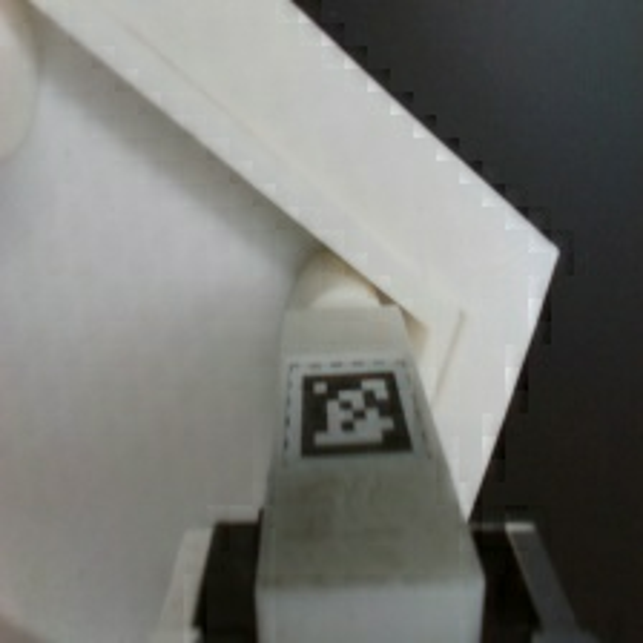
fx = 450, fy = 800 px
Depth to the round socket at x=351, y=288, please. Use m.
0.126
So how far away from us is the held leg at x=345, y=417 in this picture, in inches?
3.2
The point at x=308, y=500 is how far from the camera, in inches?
2.8
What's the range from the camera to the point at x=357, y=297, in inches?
5.0
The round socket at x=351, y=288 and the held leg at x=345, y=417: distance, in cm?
4.7
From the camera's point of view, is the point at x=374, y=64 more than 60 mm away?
yes
